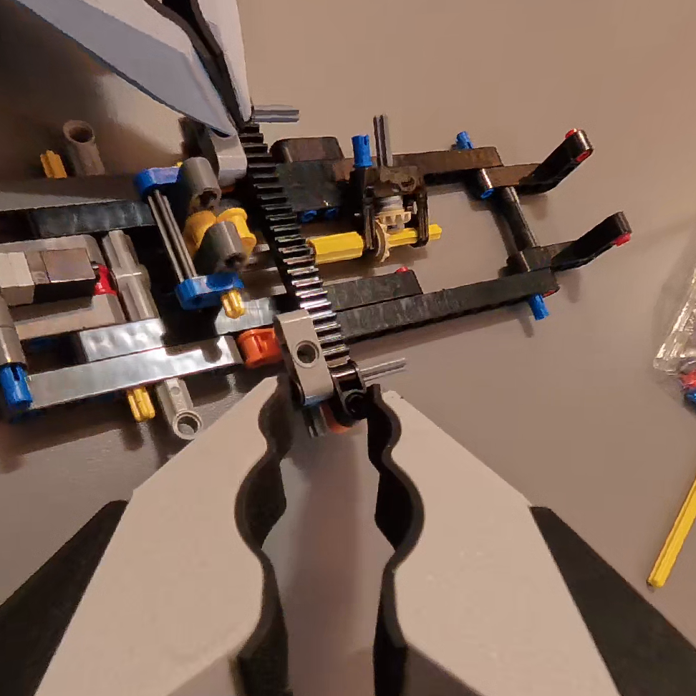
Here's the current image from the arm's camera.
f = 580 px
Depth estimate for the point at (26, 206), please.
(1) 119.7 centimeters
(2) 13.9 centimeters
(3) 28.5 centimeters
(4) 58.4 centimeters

(2)

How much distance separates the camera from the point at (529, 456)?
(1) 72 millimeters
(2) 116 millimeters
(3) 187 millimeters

(3)

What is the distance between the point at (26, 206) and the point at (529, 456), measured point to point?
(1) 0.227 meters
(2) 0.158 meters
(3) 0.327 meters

(2)

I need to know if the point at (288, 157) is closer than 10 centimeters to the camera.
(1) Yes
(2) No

(2)

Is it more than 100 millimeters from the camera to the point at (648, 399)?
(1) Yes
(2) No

(1)

